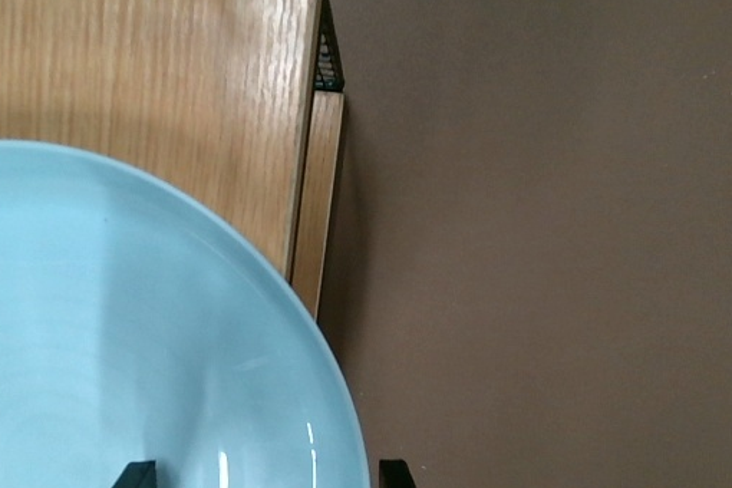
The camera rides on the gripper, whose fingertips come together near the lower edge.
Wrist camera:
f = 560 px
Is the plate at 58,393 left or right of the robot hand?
The lateral correction needed for the plate at 58,393 is to the left.
